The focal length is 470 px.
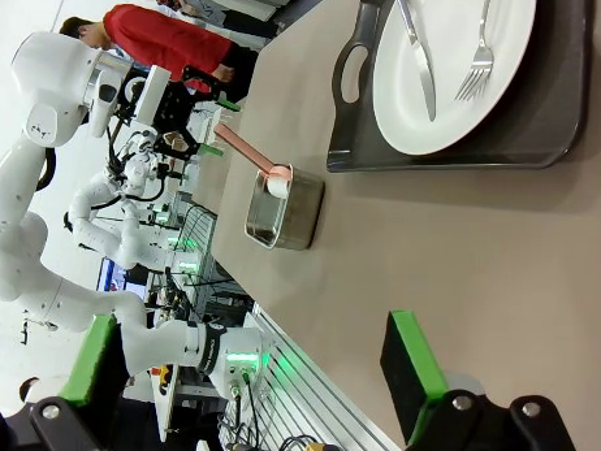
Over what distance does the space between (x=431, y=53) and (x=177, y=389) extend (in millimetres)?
2136

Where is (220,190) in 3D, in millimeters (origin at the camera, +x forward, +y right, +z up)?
(2268, -387, 170)

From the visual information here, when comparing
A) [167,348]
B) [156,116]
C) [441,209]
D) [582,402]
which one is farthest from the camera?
[167,348]

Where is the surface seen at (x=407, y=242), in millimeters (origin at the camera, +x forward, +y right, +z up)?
(468, 108, -17)

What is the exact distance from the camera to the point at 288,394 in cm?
97.4

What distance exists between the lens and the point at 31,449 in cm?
8.5

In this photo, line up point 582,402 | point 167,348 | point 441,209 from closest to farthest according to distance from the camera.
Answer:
point 582,402 → point 441,209 → point 167,348

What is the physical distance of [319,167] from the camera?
0.716m

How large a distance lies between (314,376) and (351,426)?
17.7 cm

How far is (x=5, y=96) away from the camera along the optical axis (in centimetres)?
407.5

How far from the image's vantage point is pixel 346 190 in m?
0.615

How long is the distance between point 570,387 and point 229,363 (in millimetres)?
937

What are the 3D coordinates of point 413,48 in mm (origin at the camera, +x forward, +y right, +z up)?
(477, 124, 189)

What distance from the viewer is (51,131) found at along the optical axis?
0.647 m

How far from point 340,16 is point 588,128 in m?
0.576

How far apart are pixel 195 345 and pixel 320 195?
600 mm

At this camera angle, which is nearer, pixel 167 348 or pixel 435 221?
pixel 435 221

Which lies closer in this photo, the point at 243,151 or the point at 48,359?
the point at 243,151

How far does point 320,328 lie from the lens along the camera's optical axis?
59.7cm

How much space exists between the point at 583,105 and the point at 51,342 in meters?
5.828

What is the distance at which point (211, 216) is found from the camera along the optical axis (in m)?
2.444

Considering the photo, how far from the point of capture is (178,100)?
66.8cm

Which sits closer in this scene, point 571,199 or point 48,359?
point 571,199
